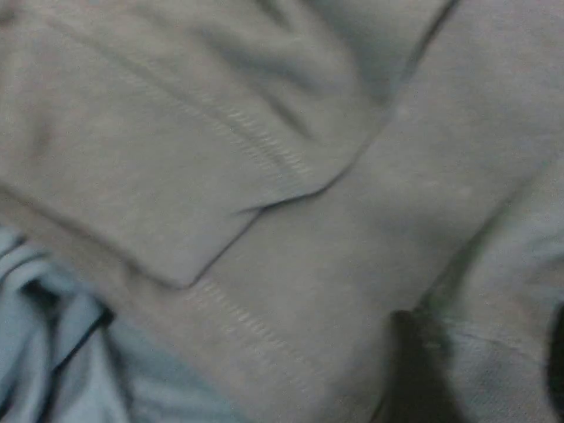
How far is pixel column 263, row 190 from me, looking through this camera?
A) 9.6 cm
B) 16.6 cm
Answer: B
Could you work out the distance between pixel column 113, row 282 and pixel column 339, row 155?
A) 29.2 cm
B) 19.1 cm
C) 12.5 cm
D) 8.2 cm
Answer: D
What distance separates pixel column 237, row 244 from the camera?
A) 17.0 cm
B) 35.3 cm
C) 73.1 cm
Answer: A
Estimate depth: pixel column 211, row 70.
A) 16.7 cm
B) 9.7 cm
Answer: A
